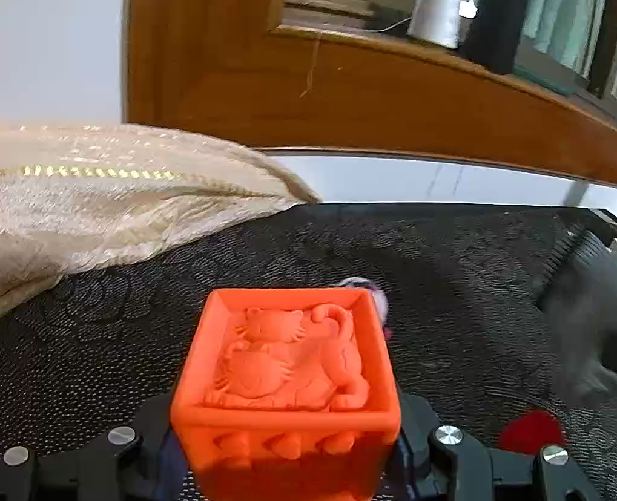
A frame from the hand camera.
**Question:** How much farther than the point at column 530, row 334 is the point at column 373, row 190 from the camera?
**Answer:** 12.8 cm

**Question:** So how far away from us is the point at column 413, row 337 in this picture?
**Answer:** 23.3 cm

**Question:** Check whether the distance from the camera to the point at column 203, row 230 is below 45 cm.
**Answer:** yes

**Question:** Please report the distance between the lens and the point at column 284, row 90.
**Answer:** 28.2 cm

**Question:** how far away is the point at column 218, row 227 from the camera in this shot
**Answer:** 28.8 cm

